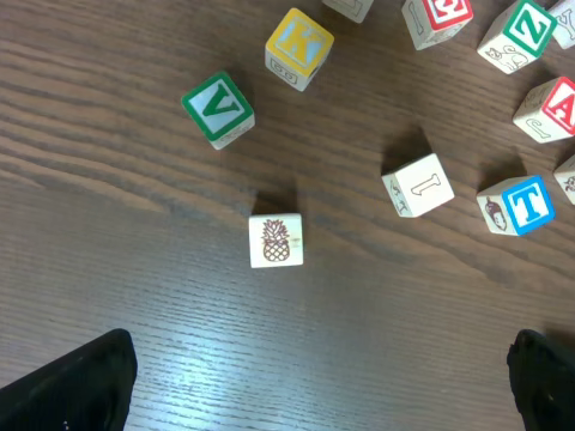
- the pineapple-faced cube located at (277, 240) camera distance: 225 mm.
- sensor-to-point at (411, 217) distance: 236 mm.
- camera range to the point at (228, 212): 254 mm.
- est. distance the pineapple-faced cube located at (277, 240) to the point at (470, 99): 168 mm.
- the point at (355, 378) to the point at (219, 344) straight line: 94 mm.
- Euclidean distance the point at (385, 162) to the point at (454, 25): 93 mm.
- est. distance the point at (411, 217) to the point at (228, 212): 116 mm.
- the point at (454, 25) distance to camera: 231 mm.
